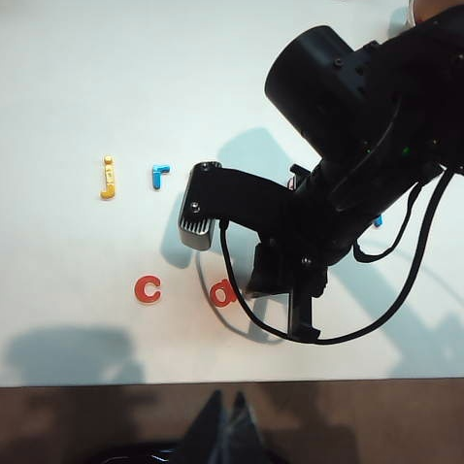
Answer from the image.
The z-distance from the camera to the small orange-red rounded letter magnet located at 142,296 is three hundred ninety-five millimetres.
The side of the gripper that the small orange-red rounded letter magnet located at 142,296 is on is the left.
